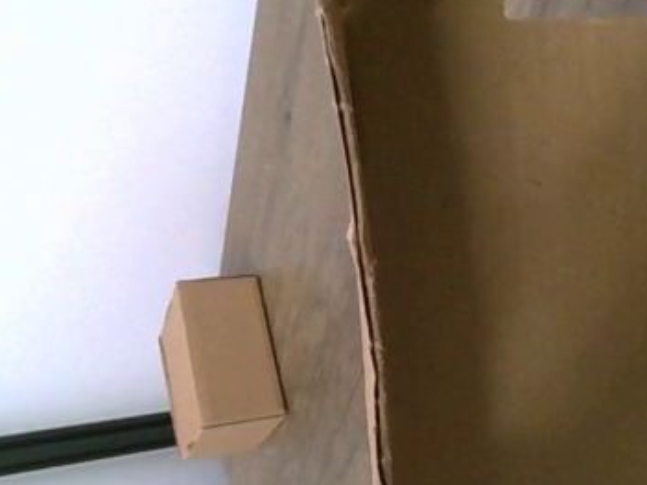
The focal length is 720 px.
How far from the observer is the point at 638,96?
13.2 cm

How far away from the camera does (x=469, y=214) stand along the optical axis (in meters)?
0.125

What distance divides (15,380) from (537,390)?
0.675 m

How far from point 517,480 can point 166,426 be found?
2.355 ft

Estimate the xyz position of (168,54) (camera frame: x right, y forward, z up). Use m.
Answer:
(-0.115, 0.561, 0.140)

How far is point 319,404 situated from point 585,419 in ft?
1.139

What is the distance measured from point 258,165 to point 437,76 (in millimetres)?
428

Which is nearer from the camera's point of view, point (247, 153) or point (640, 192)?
point (640, 192)

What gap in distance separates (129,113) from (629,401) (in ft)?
1.679

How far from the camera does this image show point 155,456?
2.560 ft

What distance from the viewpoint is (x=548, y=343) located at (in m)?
0.125

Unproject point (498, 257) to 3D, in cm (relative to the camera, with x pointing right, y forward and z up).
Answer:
(3.1, 12.5, -0.3)

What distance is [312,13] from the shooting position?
43.6 cm

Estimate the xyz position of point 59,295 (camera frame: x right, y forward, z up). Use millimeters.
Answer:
(-232, 659, -48)

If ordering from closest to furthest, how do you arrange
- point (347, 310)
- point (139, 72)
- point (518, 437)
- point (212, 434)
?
1. point (518, 437)
2. point (347, 310)
3. point (212, 434)
4. point (139, 72)

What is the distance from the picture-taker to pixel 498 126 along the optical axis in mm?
127

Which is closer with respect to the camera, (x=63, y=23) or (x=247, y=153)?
(x=63, y=23)

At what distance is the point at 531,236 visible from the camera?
0.126 metres

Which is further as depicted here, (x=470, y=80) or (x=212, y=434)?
(x=212, y=434)

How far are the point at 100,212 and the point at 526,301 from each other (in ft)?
1.784

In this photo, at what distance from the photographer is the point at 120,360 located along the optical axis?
28.84 inches

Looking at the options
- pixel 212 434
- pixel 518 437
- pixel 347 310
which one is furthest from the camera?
pixel 212 434

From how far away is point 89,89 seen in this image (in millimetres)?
557
